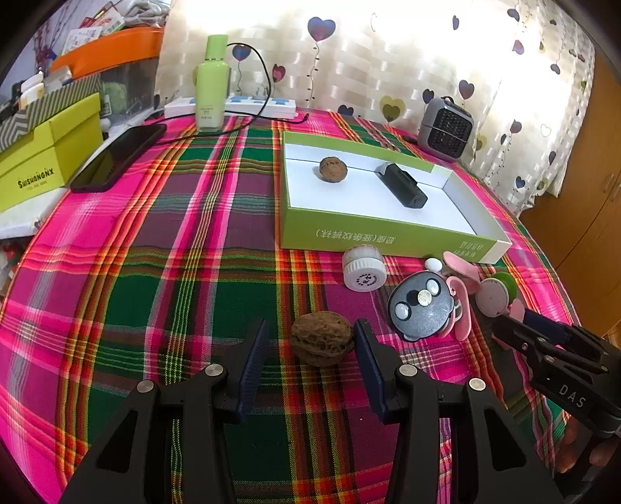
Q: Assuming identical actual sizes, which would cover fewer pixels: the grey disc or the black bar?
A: the black bar
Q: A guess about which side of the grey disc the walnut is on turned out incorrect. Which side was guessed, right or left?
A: right
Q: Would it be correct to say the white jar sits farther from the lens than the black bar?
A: no
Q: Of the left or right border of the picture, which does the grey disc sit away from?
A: left
